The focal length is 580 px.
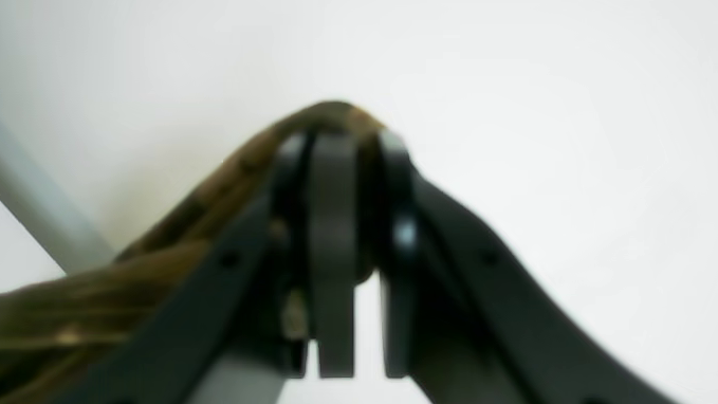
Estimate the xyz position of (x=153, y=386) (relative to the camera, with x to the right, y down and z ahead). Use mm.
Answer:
(-22, 20, 62)

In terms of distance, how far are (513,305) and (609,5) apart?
1.514 ft

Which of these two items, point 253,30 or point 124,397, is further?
point 253,30

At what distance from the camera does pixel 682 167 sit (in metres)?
0.484

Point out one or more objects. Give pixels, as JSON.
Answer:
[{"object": "t-shirt", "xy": [41, 326]}]

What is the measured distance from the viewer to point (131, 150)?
0.604 metres

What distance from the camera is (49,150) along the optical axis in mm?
627

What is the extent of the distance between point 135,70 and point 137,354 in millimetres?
568

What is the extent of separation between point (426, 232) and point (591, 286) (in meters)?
0.483

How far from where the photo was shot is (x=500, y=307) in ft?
0.241

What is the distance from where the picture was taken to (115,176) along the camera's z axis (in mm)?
615

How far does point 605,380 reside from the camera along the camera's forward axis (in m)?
0.062

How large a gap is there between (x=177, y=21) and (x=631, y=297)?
493 millimetres

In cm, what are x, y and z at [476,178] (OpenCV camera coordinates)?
(10.7, -2.2, 52.9)

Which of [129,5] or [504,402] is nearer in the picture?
[504,402]

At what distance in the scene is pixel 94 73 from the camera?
1.938 ft

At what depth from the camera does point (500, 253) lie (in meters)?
0.085
